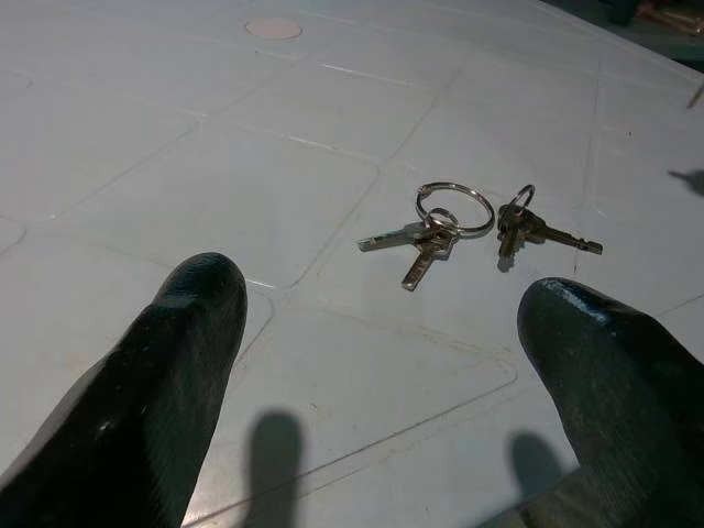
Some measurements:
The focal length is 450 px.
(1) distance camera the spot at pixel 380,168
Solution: About 256 millimetres
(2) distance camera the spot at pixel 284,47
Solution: About 371 millimetres
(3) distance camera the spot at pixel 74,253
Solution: About 193 millimetres
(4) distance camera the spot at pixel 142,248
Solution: About 198 millimetres
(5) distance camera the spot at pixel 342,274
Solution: About 198 millimetres
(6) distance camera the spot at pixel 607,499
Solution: About 73 millimetres
